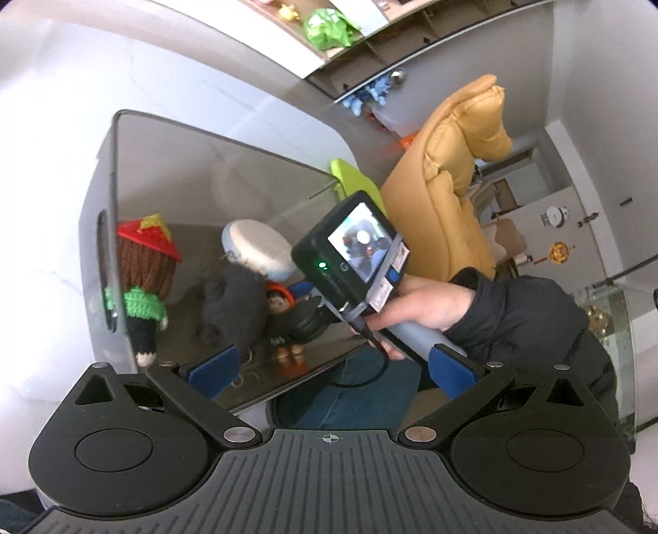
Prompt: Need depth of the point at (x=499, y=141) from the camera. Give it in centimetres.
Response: 115.9 cm

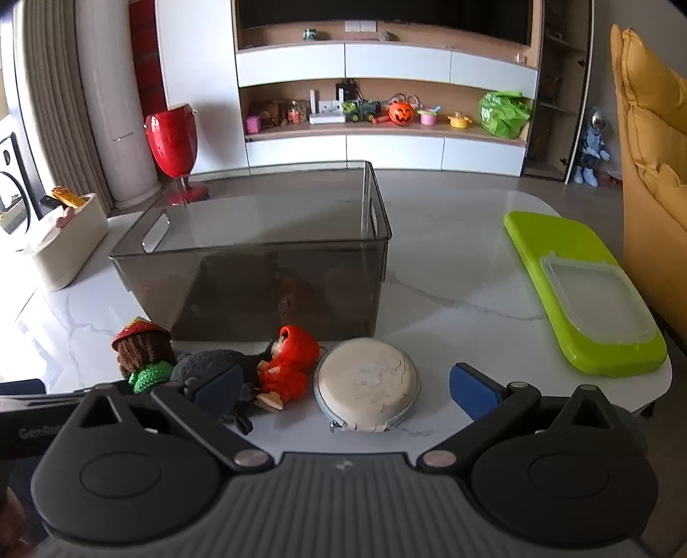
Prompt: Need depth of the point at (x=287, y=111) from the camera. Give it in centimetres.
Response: 161.5 cm

